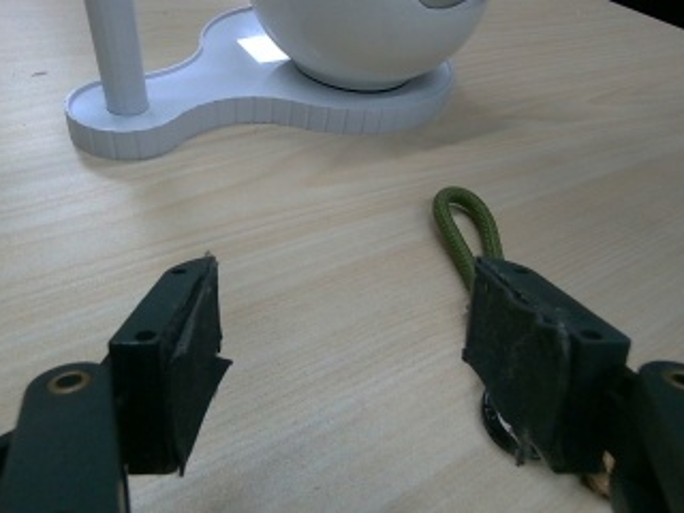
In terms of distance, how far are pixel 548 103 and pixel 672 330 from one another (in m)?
0.19

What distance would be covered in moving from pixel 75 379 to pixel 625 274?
220mm

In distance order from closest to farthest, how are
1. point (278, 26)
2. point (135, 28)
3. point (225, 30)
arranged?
point (135, 28) < point (278, 26) < point (225, 30)

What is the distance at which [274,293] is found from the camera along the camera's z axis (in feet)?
0.56

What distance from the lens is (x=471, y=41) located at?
0.40m

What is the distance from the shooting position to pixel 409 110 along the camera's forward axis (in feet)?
0.88

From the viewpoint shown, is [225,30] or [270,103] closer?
[270,103]

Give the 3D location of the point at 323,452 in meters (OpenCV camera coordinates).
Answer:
(-0.005, 0.056, 0.133)

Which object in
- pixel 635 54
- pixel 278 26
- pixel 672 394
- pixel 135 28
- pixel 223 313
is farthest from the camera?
pixel 635 54

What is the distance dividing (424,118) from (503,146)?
1.92 inches

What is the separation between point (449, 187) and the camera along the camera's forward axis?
0.22m

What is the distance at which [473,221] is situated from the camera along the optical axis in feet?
0.73

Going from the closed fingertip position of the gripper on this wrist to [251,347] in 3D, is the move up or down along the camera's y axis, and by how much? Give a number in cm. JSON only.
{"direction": "down", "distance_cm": 2.3}

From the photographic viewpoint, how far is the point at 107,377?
2.55 inches

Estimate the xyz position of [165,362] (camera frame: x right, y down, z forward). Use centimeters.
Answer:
(-2.7, 1.6, 6.8)

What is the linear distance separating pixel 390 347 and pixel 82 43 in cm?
28.3

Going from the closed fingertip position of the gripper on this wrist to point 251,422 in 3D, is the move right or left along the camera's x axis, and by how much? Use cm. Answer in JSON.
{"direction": "left", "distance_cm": 2.8}

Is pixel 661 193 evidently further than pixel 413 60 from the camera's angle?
Yes

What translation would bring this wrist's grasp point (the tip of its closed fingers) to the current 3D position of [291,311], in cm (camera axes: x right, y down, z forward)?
(-1.9, 1.2, 5.2)

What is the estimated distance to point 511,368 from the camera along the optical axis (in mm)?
87

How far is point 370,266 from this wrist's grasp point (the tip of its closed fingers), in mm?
76

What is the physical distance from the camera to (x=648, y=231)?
24.0 centimetres

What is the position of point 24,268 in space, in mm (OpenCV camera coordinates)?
(-113, 4, 157)

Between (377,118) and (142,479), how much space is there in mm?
209

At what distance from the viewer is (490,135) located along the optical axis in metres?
0.28

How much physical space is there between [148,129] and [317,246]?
0.320ft

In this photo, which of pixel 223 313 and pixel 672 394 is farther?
pixel 223 313
